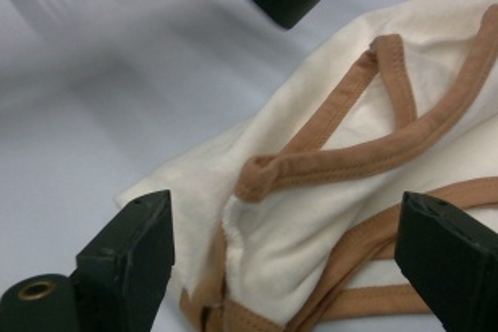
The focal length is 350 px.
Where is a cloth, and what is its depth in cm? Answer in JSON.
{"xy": [468, 127], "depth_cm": 16.2}
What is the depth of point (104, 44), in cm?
24.5
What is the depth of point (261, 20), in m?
0.24
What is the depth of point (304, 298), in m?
0.13
